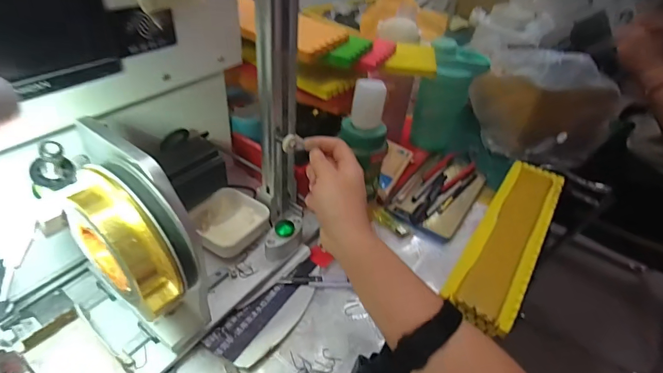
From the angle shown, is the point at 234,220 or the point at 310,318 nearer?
the point at 310,318

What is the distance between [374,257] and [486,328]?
0.524ft

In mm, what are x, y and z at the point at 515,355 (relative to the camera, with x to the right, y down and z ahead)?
(578, 531, 1181)

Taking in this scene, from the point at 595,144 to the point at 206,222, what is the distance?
66.5 centimetres

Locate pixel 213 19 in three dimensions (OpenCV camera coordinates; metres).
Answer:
(-0.121, -0.171, 0.385)

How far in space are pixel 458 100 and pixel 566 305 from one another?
0.831m

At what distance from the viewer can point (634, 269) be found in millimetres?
1253

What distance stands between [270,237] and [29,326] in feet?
0.749

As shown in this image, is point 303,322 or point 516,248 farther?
point 516,248

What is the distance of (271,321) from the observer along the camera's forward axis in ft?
1.306

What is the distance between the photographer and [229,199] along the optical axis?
0.486m

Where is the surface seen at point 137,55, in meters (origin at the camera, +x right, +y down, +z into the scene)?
(-0.173, -0.117, 0.335)

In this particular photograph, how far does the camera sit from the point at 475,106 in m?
0.719

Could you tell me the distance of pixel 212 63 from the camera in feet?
1.335

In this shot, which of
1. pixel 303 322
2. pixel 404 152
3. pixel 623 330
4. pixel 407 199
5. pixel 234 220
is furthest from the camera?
pixel 623 330

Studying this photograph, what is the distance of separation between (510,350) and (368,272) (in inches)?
42.63

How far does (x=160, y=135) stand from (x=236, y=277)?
0.183 metres

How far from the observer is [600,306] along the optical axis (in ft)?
3.655

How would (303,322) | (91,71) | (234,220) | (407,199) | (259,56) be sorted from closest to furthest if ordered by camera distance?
(91,71) < (259,56) < (303,322) < (234,220) < (407,199)

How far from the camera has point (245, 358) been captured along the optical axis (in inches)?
14.23

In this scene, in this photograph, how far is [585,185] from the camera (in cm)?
62.6

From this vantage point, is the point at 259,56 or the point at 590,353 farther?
the point at 590,353

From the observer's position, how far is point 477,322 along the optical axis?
40.7 centimetres
